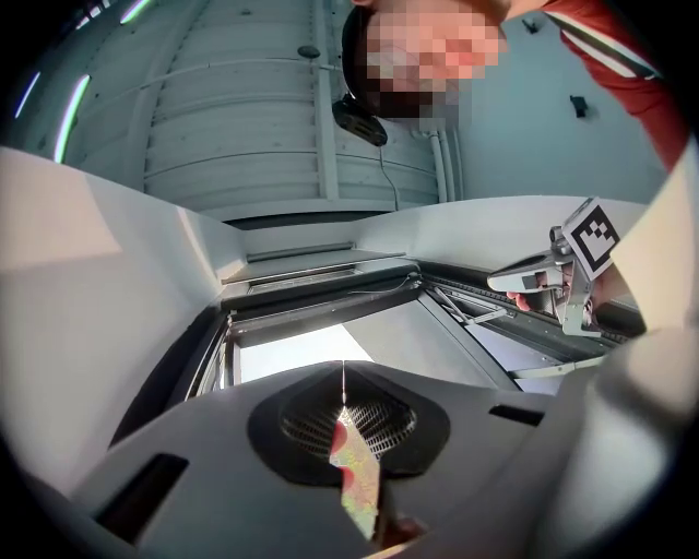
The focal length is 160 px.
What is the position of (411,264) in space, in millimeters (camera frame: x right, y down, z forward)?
(263, -60, 664)

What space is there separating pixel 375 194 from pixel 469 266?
1.393 metres

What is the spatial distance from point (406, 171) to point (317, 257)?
1.586 m

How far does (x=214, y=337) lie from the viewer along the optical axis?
270mm

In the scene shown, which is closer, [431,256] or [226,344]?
[226,344]

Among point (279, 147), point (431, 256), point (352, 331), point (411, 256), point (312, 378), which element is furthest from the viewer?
point (279, 147)

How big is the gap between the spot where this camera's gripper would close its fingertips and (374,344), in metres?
0.387

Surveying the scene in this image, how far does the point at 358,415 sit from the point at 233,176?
5.405ft

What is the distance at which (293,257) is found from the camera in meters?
1.057

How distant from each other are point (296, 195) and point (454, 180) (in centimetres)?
179.0

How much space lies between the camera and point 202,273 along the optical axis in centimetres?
34.0

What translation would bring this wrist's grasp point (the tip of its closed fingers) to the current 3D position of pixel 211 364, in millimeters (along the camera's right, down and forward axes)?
(-252, 99, 118)

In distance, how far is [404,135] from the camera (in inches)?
61.95

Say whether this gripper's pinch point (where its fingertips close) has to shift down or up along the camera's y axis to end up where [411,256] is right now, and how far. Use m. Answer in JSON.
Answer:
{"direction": "up", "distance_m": 0.161}

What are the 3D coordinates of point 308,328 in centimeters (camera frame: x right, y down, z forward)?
(-11.6, 14.4, 46.9)

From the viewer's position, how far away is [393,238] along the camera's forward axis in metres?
0.834

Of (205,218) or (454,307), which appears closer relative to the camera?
(205,218)

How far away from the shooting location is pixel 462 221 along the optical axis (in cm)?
47.6

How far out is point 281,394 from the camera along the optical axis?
6.4 cm

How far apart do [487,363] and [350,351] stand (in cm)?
42.4

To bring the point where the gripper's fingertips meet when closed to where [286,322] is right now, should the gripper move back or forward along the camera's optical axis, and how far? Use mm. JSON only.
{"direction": "forward", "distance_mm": 327}

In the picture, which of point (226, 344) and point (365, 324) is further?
point (365, 324)

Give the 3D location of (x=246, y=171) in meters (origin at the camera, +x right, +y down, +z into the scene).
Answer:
(-0.837, -0.884, 1.102)

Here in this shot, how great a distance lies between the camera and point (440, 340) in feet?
1.624

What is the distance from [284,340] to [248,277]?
23.5 centimetres

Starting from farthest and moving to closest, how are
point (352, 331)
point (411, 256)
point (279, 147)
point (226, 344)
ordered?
point (279, 147) → point (411, 256) → point (352, 331) → point (226, 344)

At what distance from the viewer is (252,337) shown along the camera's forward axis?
404 millimetres
